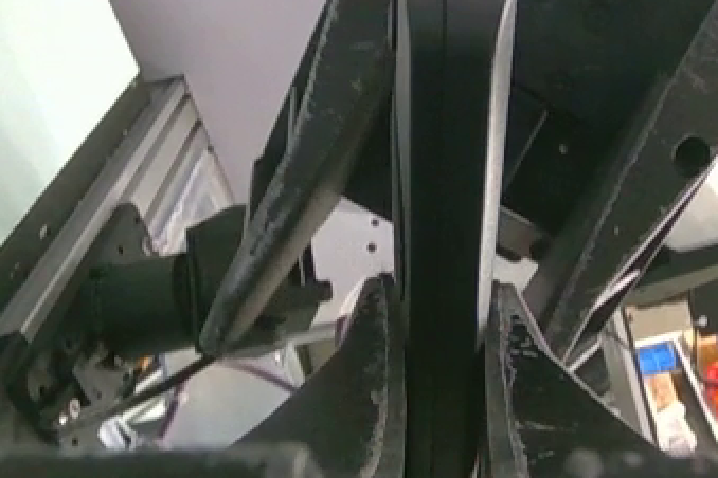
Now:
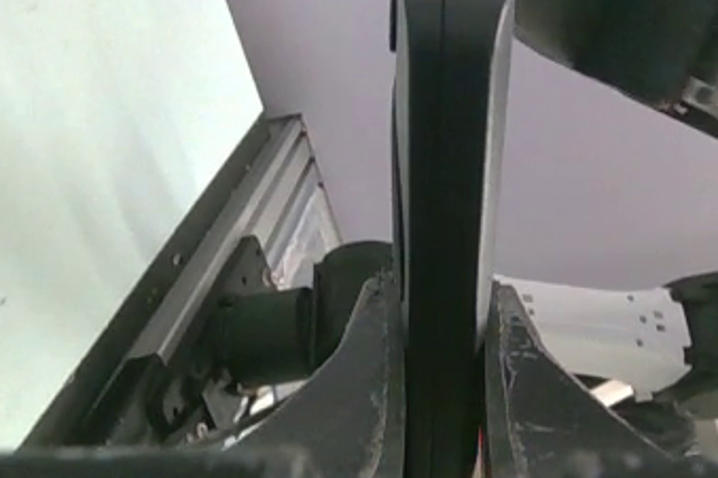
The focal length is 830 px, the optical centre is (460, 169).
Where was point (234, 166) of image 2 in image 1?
[106, 130]
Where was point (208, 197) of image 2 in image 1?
[77, 164]
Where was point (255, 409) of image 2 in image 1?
[142, 384]
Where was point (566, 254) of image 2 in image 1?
hidden
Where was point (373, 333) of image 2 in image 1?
on the gripper
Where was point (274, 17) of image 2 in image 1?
out of view
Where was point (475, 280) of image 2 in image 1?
on the gripper
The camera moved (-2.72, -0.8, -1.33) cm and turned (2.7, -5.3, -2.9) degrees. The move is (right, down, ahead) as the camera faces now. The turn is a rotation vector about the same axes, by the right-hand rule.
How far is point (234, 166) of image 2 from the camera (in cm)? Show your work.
Match in image 1: (106, 130)
Lens distortion: small
Corrected for the turn = (106, 130) rotated by (-2.7, 5.3, 2.9) degrees = (195, 154)
Shift in x = 195 − 234 = -39 px
Pixels from centre = 195 − 460 = -265 px
Depth = (focal length × move right − pixels from centre × move ahead) / shift = (830 × (-2.72) − (-265) × (-1.33)) / (-39) = (-2257.6 − 352.45) / (-39) = -2610.05 / (-39) = 66.9 cm
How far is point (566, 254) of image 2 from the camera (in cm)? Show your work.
Match in image 1: hidden, so can't triangulate
Depth ≈ 87.7 cm
